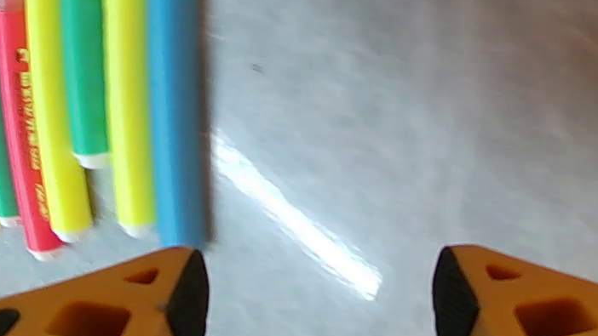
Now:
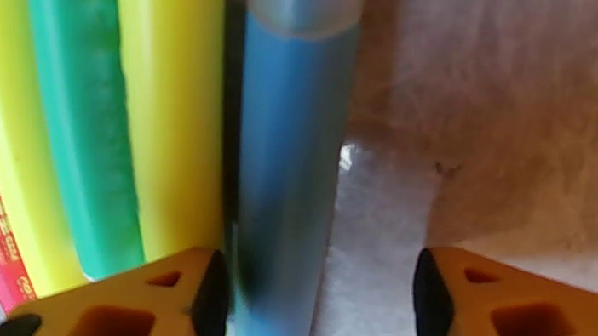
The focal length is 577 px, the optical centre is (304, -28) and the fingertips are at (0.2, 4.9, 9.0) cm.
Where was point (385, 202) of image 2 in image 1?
[228, 93]
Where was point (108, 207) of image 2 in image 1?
[90, 97]
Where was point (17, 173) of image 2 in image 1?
[43, 85]
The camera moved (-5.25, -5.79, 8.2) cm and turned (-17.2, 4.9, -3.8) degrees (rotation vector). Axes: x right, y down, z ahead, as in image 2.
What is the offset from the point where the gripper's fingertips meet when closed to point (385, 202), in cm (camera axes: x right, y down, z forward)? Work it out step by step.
In image 1: (228, 93)
Lens distortion: small
Without the rotation = (228, 93) rotated by (17.2, -4.9, 3.8) degrees = (176, -89)
Parallax in y = -89 - 202 = -291 px
Pixels from centre = -89 - (-28) = -61 px
Depth = (focal length * move down - pixels from centre * move ahead) / parallax = (577 * (-5.79) - (-61) * 8.2) / (-291) = (-3340.83 - (-500.2)) / (-291) = -2840.63 / (-291) = 9.8 cm
Right of the camera ~ 1.5 cm
Down from the camera ~ 4.2 cm
Offset = (right, down, depth) - fingertips = (1.5, 4.2, 9.8) - (0.2, 4.9, 9.0) = (1.3, -0.7, 0.8) cm
Between the fingers? maybe
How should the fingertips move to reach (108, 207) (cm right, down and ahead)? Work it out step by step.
In image 1: (90, 97)
Lens distortion: small
Without the rotation = (90, 97) rotated by (17.2, -4.9, 3.8) degrees = (33, -93)
Parallax in y = -93 - 207 = -300 px
Pixels from centre = -93 - (-28) = -65 px
Depth = (focal length * move down - pixels from centre * move ahead) / parallax = (577 * (-5.79) - (-65) * 8.2) / (-300) = (-3340.83 - (-533)) / (-300) = -2807.83 / (-300) = 9.4 cm
Right of the camera ~ -3.6 cm
Down from the camera ~ 4.3 cm
Offset = (right, down, depth) - fingertips = (-3.6, 4.3, 9.4) - (0.2, 4.9, 9.0) = (-3.8, -0.6, 0.4) cm
Between the fingers? maybe
